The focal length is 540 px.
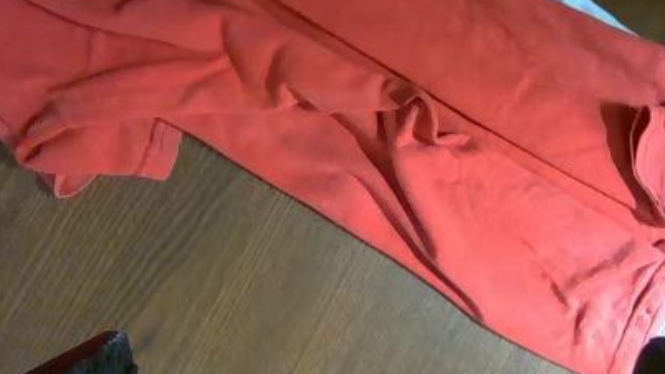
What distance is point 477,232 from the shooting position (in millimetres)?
319

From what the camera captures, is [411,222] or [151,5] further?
[411,222]

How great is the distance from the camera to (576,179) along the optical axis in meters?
0.33

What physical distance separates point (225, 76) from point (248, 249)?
0.312 ft

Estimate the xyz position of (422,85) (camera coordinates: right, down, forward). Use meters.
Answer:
(0.053, -0.059, 0.307)

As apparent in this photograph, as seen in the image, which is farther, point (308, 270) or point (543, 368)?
point (543, 368)

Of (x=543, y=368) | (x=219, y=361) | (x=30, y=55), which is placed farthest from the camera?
(x=543, y=368)

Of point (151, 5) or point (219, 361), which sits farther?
point (219, 361)

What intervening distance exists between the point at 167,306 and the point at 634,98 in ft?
1.01

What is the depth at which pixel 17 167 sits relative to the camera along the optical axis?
0.29m

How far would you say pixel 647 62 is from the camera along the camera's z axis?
0.33 metres

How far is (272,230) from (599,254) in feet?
0.68

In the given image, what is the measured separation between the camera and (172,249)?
0.30 metres

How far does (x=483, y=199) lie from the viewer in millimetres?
317

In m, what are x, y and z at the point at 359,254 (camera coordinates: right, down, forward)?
(0.017, 0.039, 0.315)

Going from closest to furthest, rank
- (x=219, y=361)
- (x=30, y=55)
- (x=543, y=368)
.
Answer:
(x=30, y=55)
(x=219, y=361)
(x=543, y=368)

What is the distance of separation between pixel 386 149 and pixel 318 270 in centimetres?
7.9

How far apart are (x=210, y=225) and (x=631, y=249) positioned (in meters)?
0.26

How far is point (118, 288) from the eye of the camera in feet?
0.97

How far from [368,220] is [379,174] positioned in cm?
2.8

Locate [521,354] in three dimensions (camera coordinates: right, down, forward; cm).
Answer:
(12.0, 10.6, 33.4)

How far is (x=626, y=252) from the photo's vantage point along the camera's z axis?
332 mm

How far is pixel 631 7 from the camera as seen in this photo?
13.10 inches
